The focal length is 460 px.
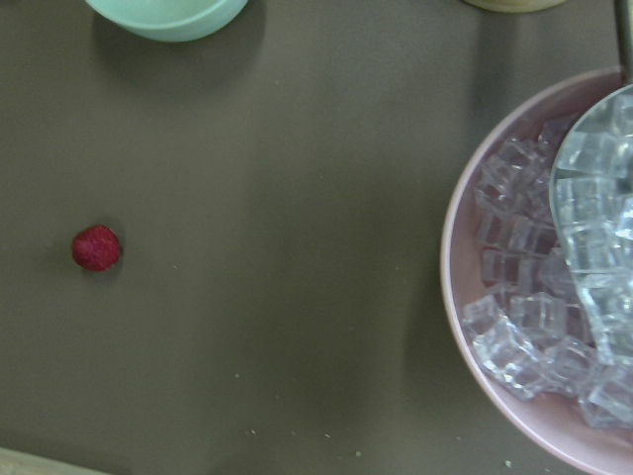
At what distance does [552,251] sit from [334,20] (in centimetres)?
22.0

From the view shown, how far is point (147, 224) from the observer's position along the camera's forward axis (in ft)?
1.11

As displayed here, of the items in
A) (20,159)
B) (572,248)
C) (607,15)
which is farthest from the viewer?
(20,159)

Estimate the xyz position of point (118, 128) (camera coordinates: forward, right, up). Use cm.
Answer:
(34.5, -15.1, 8.1)

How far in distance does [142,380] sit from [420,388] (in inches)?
7.75

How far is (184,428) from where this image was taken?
1.063ft

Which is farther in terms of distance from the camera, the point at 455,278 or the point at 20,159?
the point at 20,159

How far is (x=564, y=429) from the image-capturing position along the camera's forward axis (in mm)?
242

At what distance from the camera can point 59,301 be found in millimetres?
340

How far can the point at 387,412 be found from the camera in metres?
0.31

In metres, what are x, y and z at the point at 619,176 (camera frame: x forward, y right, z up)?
(0.226, 0.150, 0.029)

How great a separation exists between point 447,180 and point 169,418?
25.8 cm

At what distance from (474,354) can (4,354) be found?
1.093ft

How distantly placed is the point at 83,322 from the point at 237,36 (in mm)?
241

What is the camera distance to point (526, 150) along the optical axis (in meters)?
0.26

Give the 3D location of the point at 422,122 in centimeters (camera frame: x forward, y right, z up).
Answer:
(32.4, 7.4, 8.1)

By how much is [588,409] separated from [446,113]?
8.03 inches

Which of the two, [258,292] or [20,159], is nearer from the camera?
[258,292]

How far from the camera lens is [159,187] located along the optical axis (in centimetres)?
33.9

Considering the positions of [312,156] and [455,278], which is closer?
[455,278]

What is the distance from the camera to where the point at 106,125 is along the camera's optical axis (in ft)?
1.14

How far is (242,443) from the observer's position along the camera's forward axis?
0.32 meters

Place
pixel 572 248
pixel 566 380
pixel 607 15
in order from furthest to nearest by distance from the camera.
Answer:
pixel 607 15, pixel 566 380, pixel 572 248
